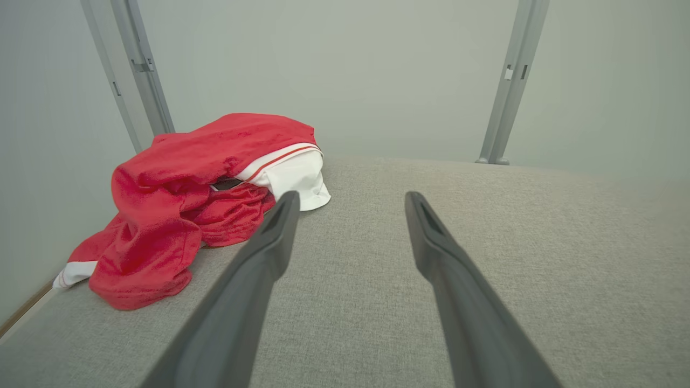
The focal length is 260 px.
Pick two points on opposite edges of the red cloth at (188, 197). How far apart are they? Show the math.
Physical size ≈ 26.9 cm
Edges: (92, 273), (289, 119)
Size in the image = √((289 − 92)² + (273 − 119)²) = 250 px
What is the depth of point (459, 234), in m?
0.279
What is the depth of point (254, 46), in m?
0.633
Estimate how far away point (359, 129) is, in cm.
75.3
